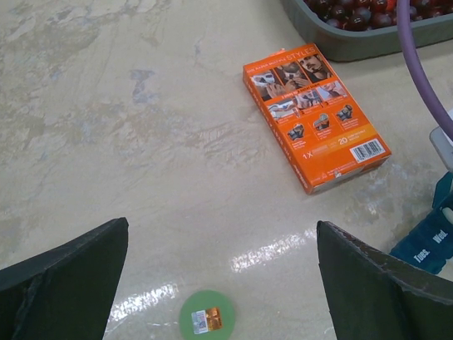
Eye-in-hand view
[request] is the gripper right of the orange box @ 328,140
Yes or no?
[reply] No.
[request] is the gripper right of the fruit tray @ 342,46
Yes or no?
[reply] No.
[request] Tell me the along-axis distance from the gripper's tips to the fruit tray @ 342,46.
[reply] The fruit tray @ 342,46: 0.290 metres.
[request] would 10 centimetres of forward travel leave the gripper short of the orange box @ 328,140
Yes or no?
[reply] Yes.
